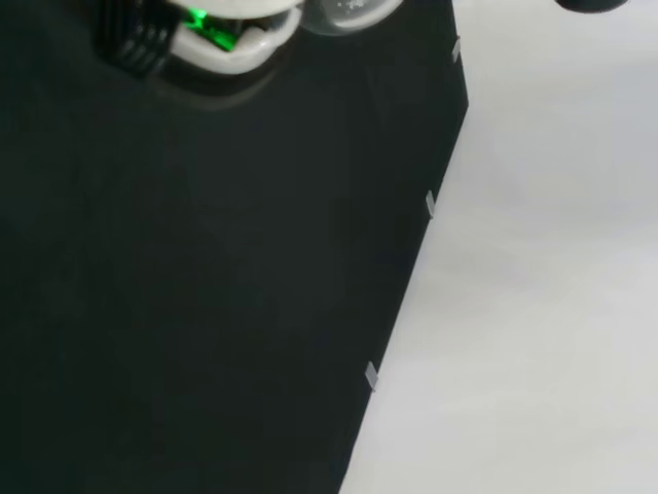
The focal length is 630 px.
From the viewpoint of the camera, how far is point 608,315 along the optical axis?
73.4cm

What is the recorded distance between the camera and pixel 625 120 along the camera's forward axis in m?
0.90

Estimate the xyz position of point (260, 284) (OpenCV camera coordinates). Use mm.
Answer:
(-62, 32, 544)

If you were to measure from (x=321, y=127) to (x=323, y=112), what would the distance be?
0.01 meters

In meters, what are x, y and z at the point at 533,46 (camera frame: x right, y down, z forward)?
(0.332, -0.332, 1.045)

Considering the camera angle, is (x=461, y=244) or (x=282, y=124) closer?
(x=282, y=124)

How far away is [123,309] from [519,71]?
83.8 cm

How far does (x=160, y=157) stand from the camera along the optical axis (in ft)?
1.39

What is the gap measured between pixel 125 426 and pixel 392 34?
1.812 ft

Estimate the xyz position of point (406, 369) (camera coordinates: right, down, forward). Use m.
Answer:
(0.093, 0.153, 0.785)

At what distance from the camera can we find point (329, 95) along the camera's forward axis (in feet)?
2.07

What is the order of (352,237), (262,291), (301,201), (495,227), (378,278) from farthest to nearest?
(495,227) > (378,278) > (352,237) > (301,201) > (262,291)

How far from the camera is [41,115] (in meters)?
0.34

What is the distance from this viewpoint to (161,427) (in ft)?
1.46

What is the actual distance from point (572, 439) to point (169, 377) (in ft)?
1.44

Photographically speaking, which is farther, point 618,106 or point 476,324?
point 618,106

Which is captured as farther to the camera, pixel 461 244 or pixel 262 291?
pixel 461 244

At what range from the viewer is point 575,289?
769 millimetres

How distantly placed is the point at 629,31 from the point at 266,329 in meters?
0.81

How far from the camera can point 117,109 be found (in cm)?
38.8

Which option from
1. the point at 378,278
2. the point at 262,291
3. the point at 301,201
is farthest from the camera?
the point at 378,278

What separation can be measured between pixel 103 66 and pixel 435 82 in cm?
62.5

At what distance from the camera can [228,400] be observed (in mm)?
517
